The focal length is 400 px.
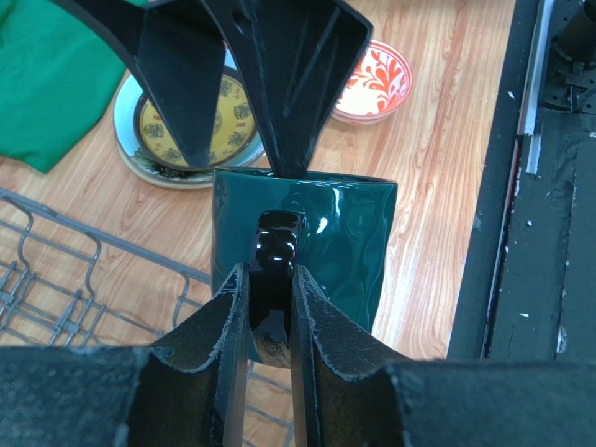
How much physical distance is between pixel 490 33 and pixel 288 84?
1.756 ft

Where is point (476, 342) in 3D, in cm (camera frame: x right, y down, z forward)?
(18.2, 12.2, 42.2)

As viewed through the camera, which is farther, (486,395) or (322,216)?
(322,216)

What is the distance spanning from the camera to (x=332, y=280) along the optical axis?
163mm

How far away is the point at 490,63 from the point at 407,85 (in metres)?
0.17

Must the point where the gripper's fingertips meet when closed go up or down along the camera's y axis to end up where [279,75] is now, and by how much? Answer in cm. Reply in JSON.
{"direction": "up", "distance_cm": 8.0}

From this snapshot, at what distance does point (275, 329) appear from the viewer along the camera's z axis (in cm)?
13.9

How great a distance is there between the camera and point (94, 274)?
17.03 inches

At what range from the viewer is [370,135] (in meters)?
0.51

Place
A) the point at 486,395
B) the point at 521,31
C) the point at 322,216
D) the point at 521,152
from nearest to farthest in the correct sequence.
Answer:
the point at 486,395
the point at 322,216
the point at 521,152
the point at 521,31

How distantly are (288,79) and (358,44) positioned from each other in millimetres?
38

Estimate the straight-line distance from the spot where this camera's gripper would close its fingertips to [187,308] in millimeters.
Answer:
303

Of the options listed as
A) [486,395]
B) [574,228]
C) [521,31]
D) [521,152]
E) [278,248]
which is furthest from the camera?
[521,31]

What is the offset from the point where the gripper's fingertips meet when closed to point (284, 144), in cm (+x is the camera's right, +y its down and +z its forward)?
(0.4, -5.5, 2.8)

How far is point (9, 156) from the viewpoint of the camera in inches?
18.30

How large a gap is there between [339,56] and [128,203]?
363mm

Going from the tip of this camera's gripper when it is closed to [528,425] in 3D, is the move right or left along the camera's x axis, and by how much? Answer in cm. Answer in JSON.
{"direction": "right", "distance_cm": 2.8}

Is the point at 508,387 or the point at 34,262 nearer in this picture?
the point at 508,387

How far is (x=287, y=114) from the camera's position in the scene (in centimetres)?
17.3

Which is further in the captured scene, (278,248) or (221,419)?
(278,248)

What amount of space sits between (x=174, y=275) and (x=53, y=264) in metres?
0.14

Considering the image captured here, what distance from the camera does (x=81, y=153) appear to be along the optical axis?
48.9 cm

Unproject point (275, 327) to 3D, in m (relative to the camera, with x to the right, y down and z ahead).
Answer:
(-0.008, 0.036, 0.139)

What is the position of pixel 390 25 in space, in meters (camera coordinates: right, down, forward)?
(0.130, -0.282, 0.581)

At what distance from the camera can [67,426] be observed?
29 millimetres

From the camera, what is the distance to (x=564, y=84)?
1.757 feet

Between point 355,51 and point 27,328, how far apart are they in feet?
1.41
